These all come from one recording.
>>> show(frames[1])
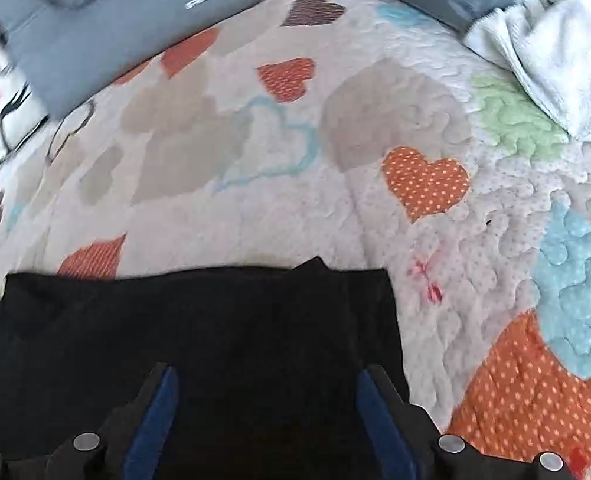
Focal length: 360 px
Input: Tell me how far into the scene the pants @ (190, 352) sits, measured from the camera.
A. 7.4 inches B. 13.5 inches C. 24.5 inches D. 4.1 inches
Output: A.
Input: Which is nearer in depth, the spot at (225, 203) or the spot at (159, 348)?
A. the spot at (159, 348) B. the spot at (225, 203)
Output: A.
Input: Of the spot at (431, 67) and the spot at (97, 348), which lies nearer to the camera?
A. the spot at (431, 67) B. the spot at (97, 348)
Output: B.
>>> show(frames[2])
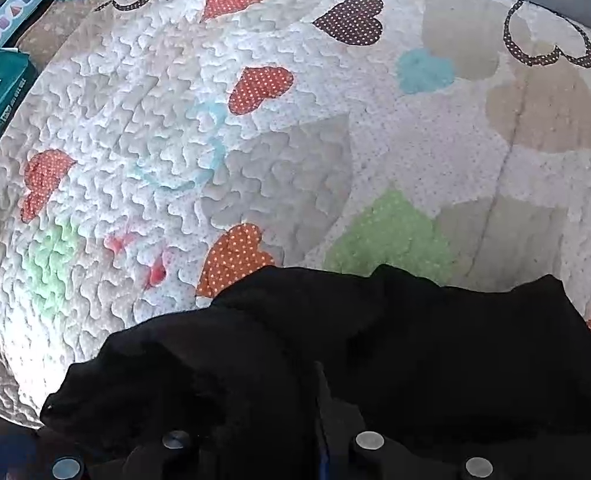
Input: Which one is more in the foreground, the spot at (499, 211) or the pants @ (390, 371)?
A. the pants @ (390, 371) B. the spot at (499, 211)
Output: A.
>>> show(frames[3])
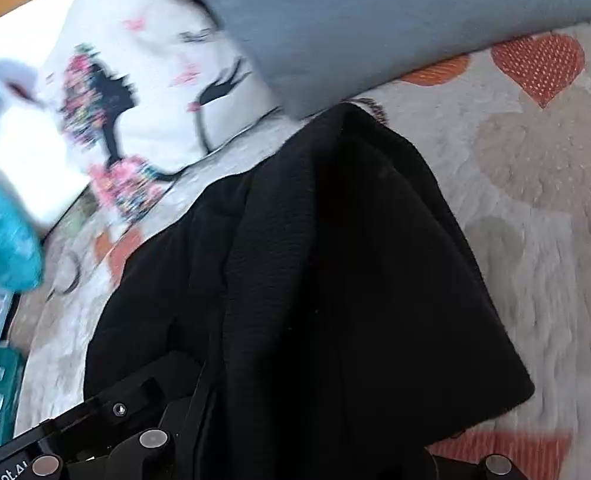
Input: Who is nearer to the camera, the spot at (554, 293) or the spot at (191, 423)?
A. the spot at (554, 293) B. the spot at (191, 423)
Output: B.
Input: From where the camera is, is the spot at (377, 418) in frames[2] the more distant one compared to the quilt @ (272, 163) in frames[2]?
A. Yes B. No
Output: B.
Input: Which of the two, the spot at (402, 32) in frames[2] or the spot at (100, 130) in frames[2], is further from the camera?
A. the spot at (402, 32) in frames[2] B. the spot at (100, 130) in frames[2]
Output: B.
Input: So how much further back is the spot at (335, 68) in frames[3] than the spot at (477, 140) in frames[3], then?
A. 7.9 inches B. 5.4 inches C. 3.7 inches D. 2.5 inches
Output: C.
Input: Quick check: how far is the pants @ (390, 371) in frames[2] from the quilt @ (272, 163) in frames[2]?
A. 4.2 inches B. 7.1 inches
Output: B.
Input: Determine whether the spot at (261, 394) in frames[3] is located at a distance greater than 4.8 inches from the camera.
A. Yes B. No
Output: B.
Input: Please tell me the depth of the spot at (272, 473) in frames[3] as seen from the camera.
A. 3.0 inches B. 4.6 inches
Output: A.
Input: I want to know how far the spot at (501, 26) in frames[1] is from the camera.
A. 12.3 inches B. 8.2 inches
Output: B.
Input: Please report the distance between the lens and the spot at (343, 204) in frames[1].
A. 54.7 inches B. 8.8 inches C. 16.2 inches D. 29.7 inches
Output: B.
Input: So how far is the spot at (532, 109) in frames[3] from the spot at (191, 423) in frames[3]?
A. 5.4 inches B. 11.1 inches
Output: B.
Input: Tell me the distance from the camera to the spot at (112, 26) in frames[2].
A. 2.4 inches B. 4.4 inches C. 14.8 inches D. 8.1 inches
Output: C.
